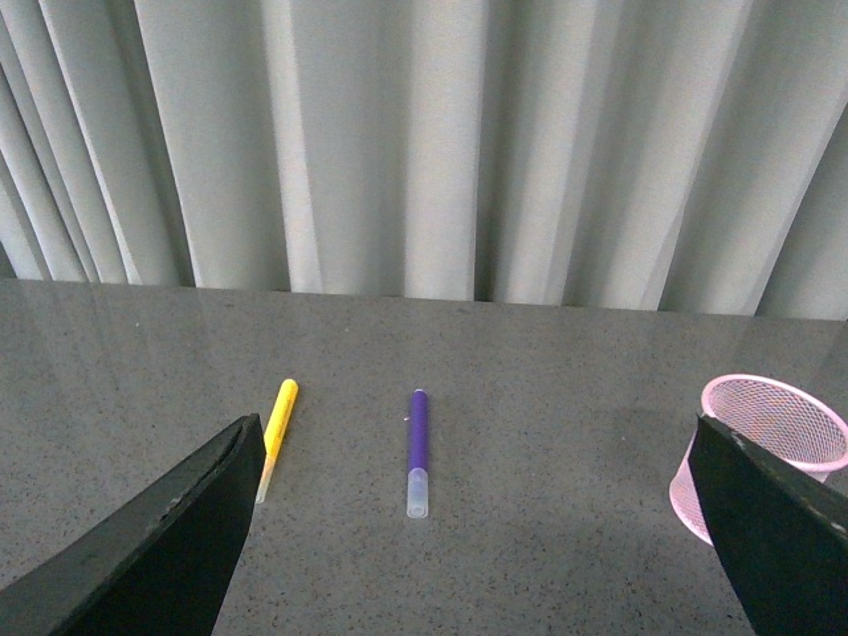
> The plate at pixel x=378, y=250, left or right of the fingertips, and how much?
This photo doesn't show any plate.
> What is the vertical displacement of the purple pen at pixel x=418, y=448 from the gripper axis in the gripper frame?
23.6cm down
